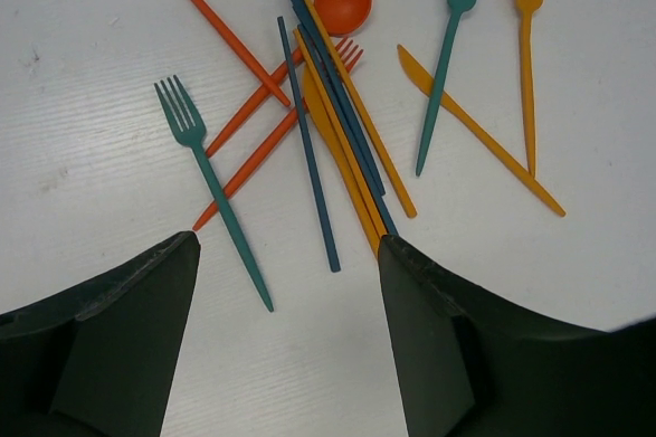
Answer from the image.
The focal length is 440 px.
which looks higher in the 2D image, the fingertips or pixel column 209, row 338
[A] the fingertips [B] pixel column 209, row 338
[A]
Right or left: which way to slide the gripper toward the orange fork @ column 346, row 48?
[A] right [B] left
[A]
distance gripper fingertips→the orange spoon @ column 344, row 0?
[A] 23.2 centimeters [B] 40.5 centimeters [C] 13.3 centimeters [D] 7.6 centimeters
[A]
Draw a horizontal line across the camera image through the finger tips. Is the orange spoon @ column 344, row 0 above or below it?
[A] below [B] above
[B]
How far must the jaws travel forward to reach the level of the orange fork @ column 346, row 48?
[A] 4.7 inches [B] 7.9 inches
[B]
